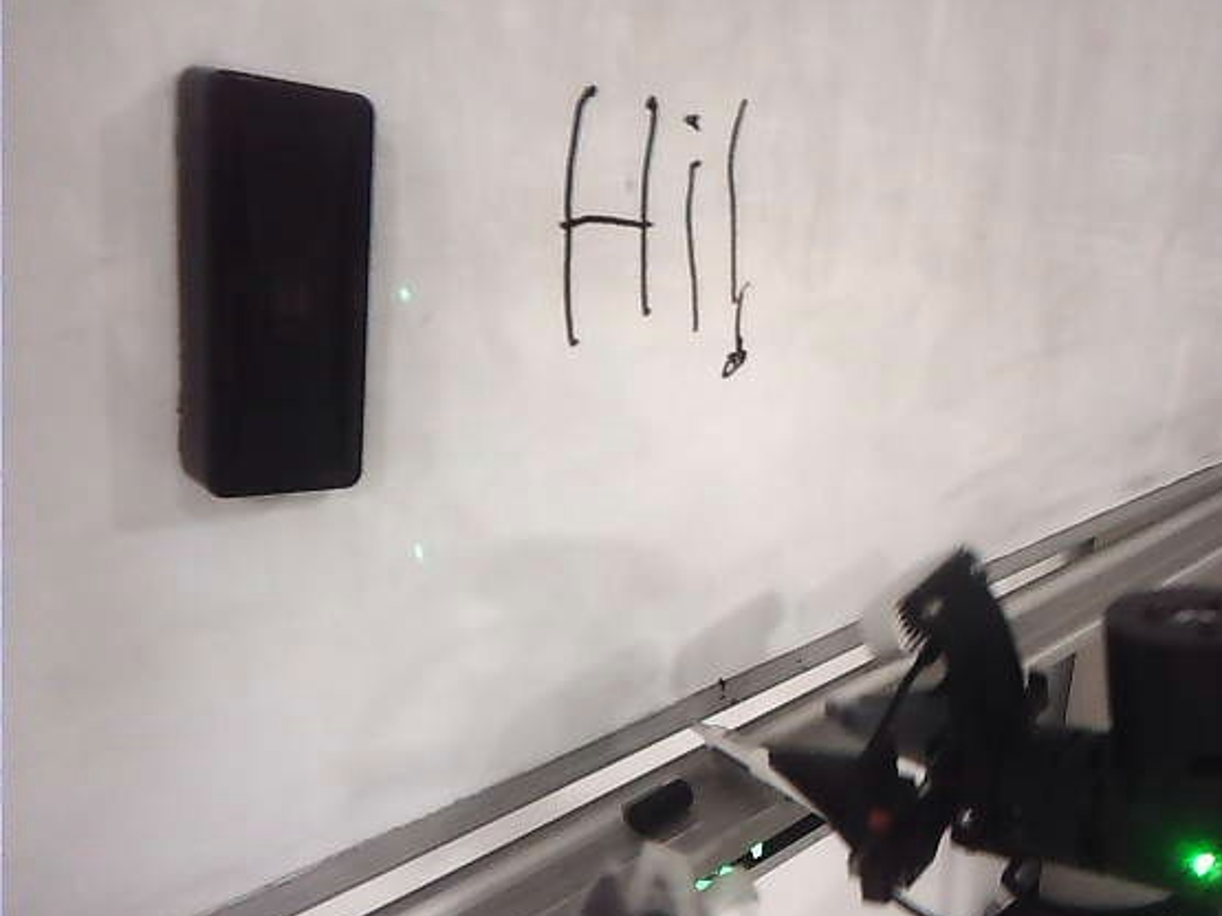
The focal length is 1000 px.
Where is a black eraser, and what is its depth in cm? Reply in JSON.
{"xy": [276, 282], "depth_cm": 30.4}
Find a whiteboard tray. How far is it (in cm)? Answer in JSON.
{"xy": [1146, 555], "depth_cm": 81.2}
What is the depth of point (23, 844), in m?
0.327
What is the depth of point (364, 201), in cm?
31.3
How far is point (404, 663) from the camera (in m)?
0.404
